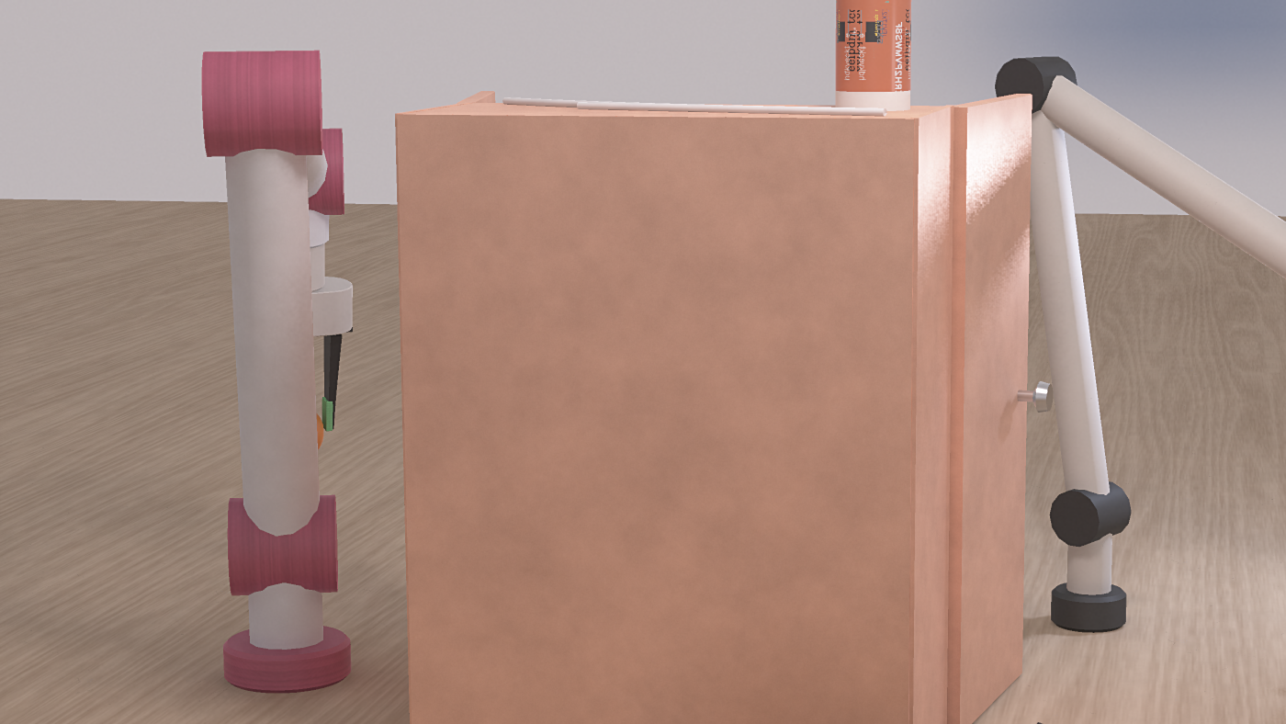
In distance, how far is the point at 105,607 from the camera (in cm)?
249.5

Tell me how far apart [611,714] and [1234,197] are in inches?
30.19

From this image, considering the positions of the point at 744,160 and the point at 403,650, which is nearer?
the point at 744,160

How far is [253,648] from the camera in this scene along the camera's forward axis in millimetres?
2212

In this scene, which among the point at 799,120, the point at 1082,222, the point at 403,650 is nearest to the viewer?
the point at 799,120

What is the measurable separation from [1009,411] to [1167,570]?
56.8 centimetres

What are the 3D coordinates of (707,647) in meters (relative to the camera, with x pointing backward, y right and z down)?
(-1.910, 0.051, 0.223)

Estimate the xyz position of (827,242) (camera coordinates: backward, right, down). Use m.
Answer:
(-1.834, 0.138, -0.090)

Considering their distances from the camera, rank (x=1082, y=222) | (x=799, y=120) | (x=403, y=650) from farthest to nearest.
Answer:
(x=1082, y=222)
(x=403, y=650)
(x=799, y=120)

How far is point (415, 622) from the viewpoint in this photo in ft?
6.483

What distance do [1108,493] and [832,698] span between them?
58.6cm

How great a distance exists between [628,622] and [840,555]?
0.181 metres

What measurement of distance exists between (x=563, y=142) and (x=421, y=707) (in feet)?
1.564

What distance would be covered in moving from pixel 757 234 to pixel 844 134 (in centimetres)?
10.1

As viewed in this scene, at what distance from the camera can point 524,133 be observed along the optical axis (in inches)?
74.27

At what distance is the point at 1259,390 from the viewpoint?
146.40 inches

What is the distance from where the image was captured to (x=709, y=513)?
1.893 metres

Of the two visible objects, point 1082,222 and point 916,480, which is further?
point 1082,222

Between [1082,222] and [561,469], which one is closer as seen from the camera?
[561,469]

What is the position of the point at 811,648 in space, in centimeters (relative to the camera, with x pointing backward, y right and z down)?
(-188.7, 13.0, 22.1)

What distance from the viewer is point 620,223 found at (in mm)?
1876

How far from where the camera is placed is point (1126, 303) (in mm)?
4685

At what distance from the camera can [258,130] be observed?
2009 millimetres
